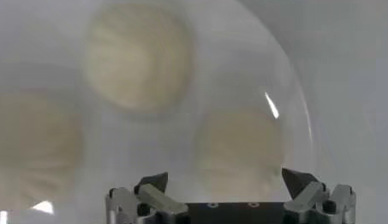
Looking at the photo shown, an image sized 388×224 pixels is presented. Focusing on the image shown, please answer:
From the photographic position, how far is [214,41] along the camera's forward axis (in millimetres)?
244

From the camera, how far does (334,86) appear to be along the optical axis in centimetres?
29.3

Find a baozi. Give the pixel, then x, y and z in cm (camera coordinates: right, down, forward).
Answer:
(237, 150), at (4.0, 3.5, 25.7)

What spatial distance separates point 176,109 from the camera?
24.5 centimetres

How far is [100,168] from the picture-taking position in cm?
23.0

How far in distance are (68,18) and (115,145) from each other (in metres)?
0.102

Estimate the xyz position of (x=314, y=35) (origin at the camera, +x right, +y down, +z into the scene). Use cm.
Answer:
(12.6, -8.1, 28.7)

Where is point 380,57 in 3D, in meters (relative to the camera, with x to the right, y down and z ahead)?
(0.216, -0.063, 0.309)

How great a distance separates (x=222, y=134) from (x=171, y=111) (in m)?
0.051

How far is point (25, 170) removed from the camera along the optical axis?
21.6cm

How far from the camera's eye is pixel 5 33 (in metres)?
0.203

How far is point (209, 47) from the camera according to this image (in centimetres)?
24.5

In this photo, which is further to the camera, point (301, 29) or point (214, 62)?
point (301, 29)

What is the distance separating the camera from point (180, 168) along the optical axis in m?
0.246

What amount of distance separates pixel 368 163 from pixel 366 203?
1.80 inches

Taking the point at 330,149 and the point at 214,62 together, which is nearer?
the point at 214,62

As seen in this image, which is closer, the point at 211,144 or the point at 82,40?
the point at 82,40

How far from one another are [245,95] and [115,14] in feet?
0.421
